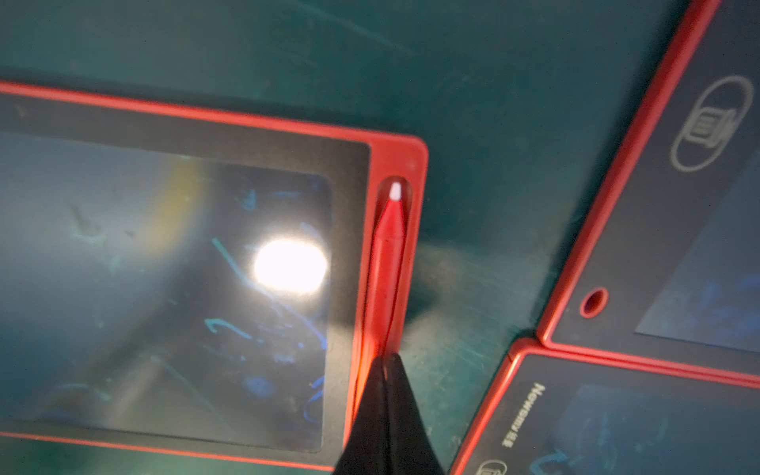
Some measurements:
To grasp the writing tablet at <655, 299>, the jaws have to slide right.
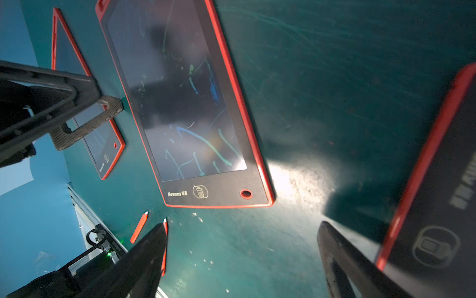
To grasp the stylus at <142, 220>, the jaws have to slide left.
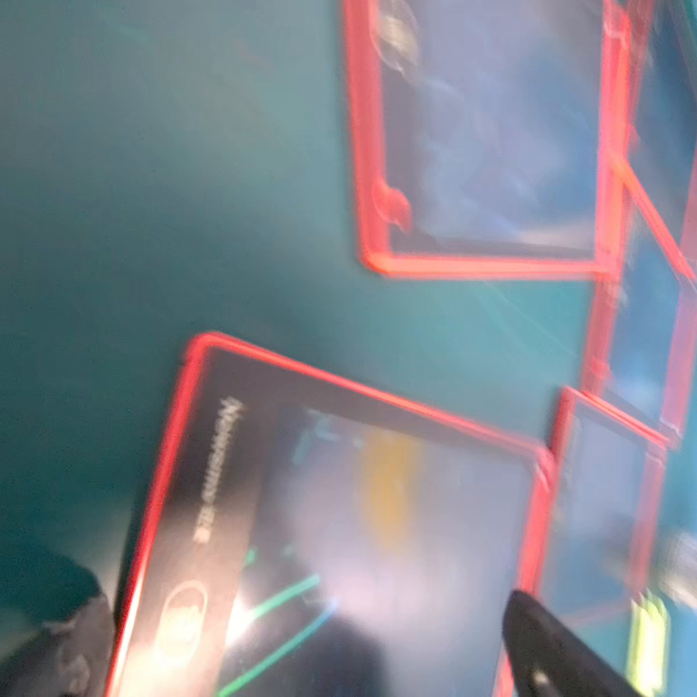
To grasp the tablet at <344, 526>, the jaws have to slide right.
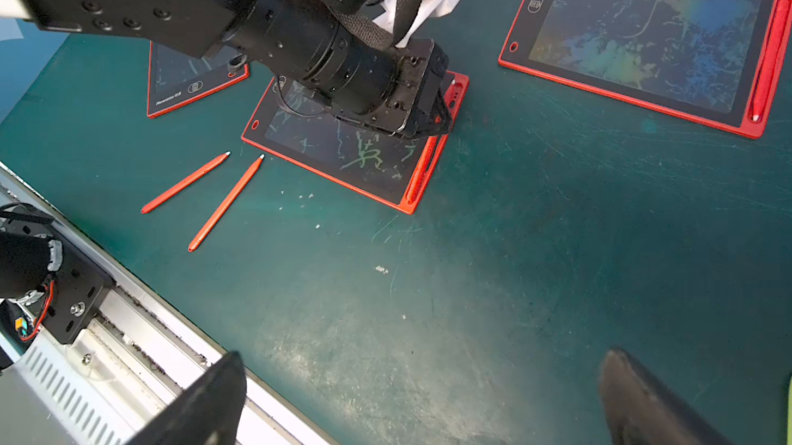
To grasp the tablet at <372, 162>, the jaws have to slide left.
